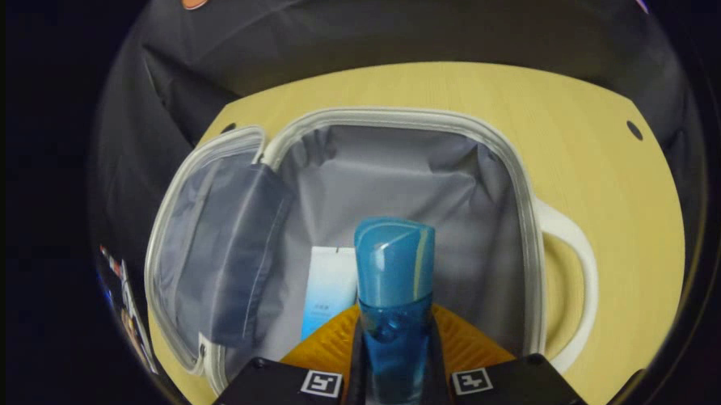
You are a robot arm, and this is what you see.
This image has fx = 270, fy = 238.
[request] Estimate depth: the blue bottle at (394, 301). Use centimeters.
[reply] That's 10.4 cm.
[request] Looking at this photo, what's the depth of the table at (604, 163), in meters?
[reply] 0.249 m from the camera.
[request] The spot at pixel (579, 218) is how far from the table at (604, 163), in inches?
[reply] Best guess: 4.9 in.
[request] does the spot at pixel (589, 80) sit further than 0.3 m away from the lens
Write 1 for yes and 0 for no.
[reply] 1
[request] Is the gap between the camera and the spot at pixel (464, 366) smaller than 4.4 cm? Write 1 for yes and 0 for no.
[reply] 0
